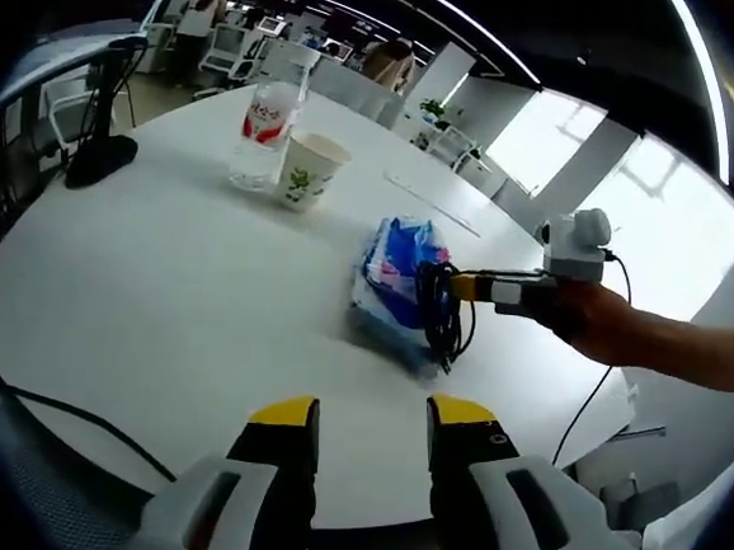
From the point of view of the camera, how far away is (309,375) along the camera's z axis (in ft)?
0.601

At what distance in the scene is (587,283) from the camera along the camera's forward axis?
192mm

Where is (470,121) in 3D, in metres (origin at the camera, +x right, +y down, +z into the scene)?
(2.043, -3.096, 4.459)

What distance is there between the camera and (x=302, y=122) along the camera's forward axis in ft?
1.751

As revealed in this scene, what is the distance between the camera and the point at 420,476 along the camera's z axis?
0.539 feet

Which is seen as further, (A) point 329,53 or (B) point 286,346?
(A) point 329,53

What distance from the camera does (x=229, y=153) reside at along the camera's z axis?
310 mm

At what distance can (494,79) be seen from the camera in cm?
412.9

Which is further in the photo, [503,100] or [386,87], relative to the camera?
[503,100]

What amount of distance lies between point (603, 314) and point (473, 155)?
356.1 centimetres

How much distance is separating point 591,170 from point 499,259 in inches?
115.64

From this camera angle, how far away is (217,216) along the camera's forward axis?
0.762 ft

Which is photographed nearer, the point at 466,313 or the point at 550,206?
the point at 466,313

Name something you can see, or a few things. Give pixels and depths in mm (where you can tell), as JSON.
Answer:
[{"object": "blue packet", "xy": [394, 272], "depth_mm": 286}, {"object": "dark cable", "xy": [98, 421]}, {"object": "cable coil", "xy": [442, 308]}, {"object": "black stand", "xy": [85, 150]}, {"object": "table", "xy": [150, 272], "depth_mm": 158}, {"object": "paper cup", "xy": [306, 168], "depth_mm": 258}]

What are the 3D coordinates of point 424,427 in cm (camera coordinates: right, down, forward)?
(4.9, 13.1, 20.1)

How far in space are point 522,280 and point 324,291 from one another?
0.621ft

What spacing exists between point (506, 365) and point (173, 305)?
39.5 centimetres

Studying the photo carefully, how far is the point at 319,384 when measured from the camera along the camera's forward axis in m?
0.183
